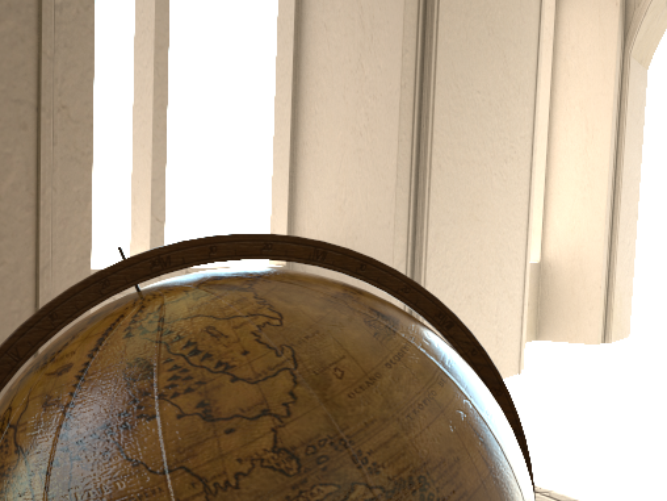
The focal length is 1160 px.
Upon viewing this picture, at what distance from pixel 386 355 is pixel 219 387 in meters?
0.25

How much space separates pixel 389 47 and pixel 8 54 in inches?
181

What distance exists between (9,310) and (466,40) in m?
6.14

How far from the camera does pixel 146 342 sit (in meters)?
1.61

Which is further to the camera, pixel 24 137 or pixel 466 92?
pixel 466 92

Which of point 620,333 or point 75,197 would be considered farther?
point 620,333

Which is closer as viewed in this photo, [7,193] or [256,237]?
[256,237]

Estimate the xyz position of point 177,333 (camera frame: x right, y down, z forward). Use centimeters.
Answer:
(-21, 11, 161)

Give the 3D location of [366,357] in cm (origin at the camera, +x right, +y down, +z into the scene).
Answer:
(5, 15, 160)

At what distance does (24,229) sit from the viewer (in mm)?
5279

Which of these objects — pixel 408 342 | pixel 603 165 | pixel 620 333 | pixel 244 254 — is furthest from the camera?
pixel 620 333

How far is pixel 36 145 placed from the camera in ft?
17.5

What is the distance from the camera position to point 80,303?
1.75 meters

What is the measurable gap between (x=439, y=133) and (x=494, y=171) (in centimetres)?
159

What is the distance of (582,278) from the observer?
54.4ft

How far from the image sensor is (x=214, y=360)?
5.10ft

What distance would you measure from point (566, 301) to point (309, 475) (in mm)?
15585

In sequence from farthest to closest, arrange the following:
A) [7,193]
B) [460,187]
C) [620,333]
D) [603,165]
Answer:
[620,333], [603,165], [460,187], [7,193]

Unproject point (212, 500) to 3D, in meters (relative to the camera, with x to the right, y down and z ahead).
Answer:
(-0.15, 0.31, 1.44)

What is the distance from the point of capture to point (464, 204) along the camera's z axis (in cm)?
1054

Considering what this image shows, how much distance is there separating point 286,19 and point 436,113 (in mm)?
1411

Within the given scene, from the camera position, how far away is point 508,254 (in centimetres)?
1189

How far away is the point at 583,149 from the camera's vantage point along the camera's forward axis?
54.4 ft
